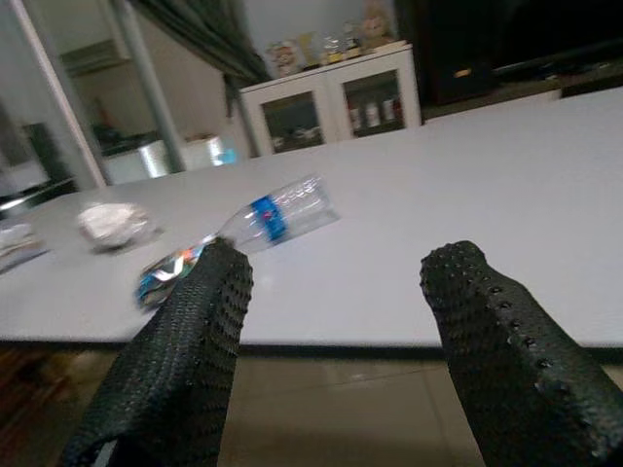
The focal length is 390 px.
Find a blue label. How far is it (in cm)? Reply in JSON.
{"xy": [267, 211], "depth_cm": 41.4}
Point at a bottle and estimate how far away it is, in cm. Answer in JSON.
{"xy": [297, 208], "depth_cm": 43.2}
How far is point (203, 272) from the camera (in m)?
0.083
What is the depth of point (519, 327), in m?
0.066
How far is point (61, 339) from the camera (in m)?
0.346
